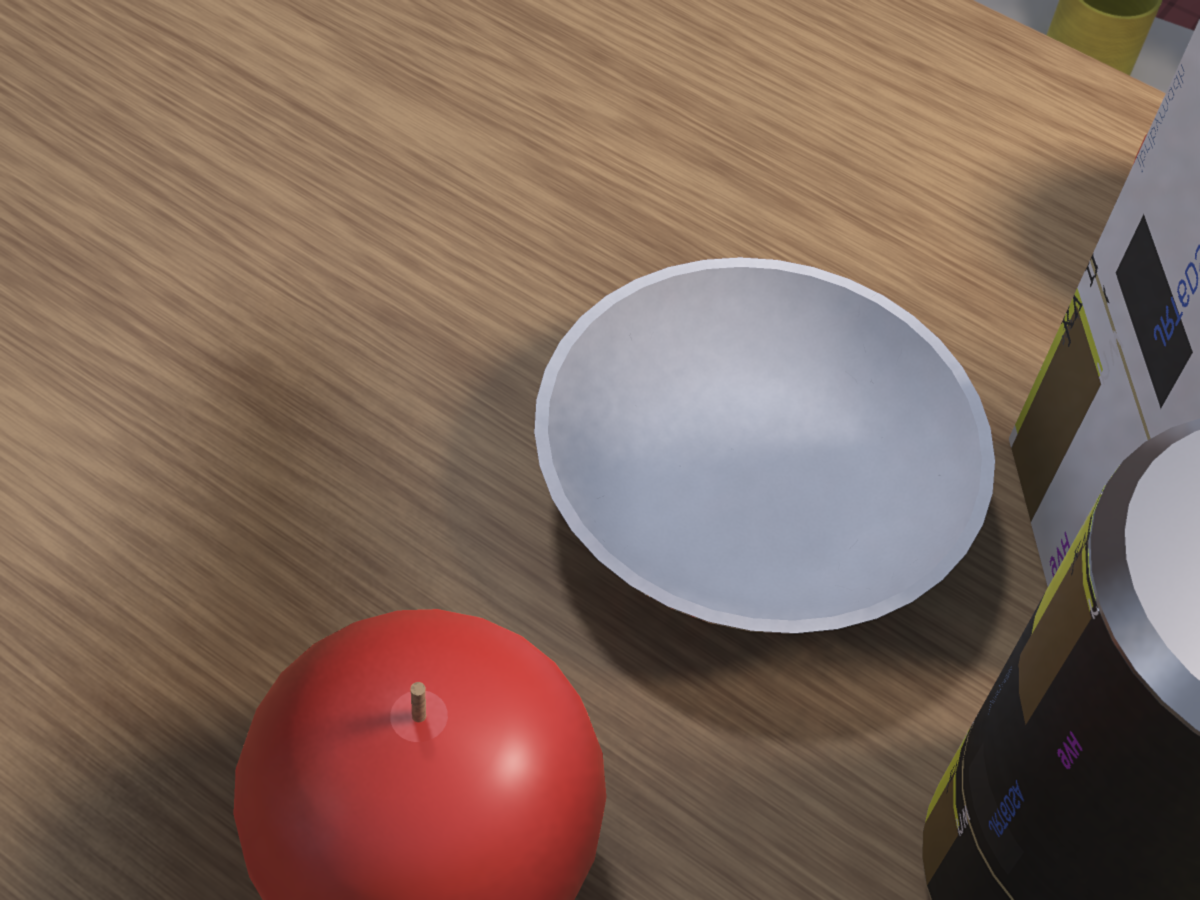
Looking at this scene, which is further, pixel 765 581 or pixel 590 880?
pixel 765 581

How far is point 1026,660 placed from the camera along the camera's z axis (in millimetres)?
284

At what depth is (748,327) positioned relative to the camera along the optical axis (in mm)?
416

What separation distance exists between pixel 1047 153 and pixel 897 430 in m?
0.121

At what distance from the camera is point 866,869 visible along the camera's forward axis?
348 millimetres

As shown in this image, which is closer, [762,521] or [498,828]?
[498,828]

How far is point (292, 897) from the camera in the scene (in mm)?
292

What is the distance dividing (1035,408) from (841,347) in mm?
49

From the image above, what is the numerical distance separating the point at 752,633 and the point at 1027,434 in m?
0.085

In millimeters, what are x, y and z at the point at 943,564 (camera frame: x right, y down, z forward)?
(74, 25, 364)

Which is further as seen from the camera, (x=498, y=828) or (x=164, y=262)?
(x=164, y=262)

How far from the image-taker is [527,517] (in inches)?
15.48

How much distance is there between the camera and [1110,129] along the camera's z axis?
485 millimetres

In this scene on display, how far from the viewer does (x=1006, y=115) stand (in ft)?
1.591

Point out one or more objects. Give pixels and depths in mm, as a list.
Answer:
- bowl [764, 445]: 405 mm

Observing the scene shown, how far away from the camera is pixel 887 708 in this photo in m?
0.370

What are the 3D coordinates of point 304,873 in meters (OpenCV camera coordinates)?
(-0.051, 0.073, 0.289)
